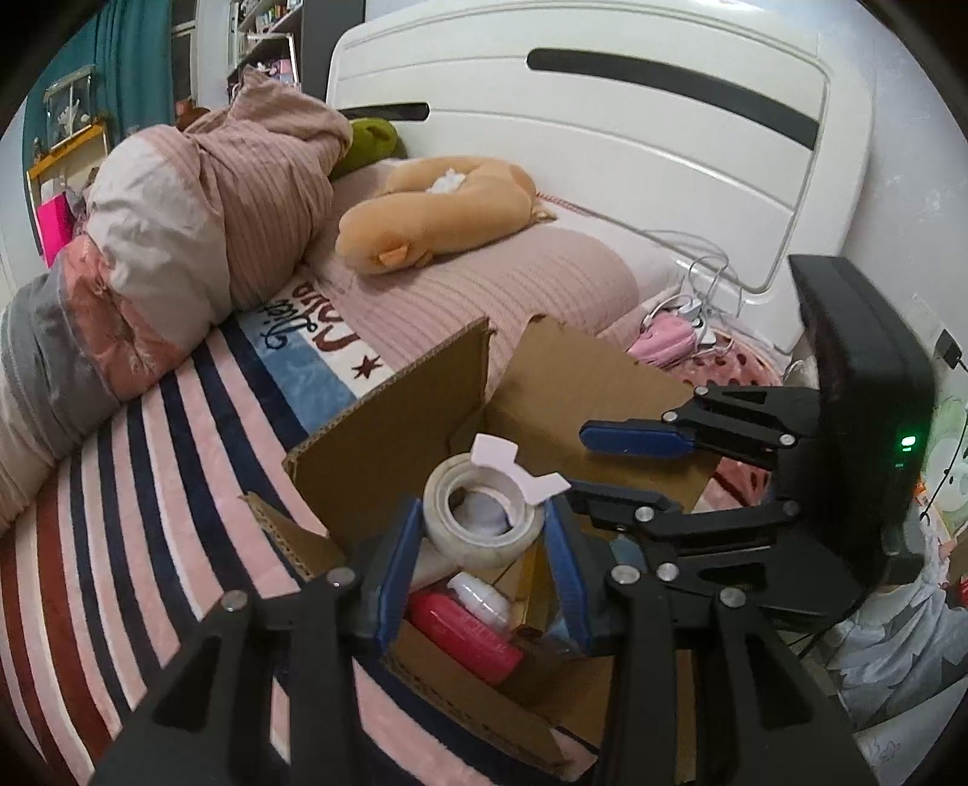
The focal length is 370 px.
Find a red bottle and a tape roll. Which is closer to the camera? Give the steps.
Red bottle: pixel (435, 615), depth ≈ 21.7 cm
Tape roll: pixel (472, 549), depth ≈ 10.9 cm
Comparison: 10.9 < 21.7
Closer to the camera: tape roll
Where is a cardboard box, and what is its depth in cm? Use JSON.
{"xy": [378, 454], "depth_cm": 17.6}
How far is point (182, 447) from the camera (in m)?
0.33
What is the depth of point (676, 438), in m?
0.16
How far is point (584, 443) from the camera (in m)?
0.19
